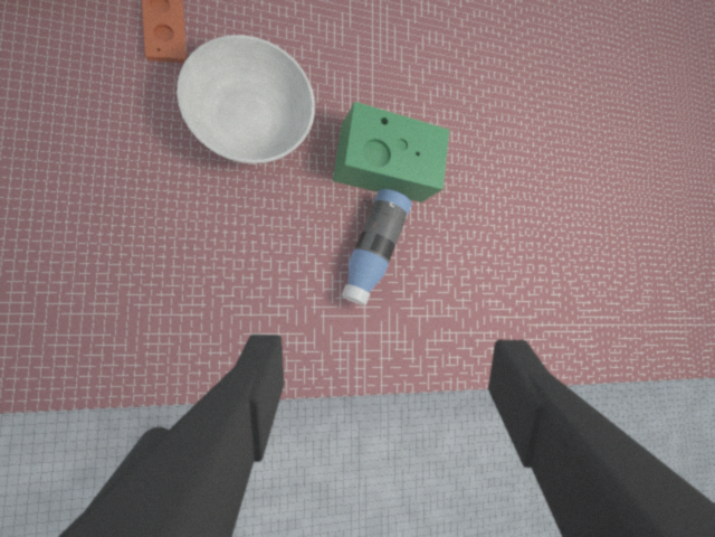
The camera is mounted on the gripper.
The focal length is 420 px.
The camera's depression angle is 72 deg.
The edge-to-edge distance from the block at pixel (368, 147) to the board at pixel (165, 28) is 7 inches.
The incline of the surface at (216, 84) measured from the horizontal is 39 deg.
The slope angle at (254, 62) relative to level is 54 deg.
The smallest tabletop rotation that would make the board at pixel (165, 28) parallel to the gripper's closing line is 83 deg.
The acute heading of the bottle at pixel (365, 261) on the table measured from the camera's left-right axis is 67 deg.
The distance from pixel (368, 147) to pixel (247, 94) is 6 inches.
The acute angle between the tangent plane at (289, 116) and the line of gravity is 49 deg.
